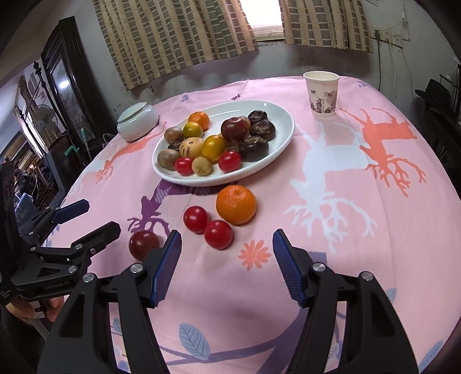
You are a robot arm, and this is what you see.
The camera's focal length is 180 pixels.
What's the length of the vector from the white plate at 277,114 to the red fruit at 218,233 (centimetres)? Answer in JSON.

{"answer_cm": 24.3}

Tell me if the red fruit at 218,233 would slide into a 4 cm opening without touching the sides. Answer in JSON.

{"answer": true}

